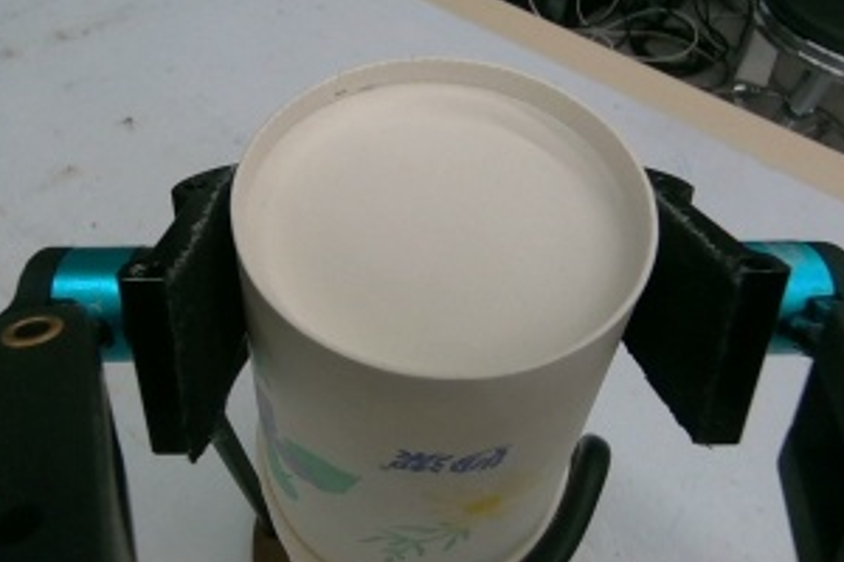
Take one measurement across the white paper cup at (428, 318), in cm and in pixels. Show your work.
True size ≈ 4.8 cm
Endpoints: (248, 318), (625, 318)
Size in pixels = 625 − 248 = 377 px
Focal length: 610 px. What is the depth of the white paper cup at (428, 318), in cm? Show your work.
Distance from the camera = focal length × true size / size in pixels = 610 × 4.8 / 377 = 7.8 cm
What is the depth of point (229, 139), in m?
0.382
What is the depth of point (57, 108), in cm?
39.8
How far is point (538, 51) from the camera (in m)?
0.449
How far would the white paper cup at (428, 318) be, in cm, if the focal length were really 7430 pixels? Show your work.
Distance from the camera = focal length × true size / size in pixels = 7430 × 4.8 / 377 = 94.6 cm
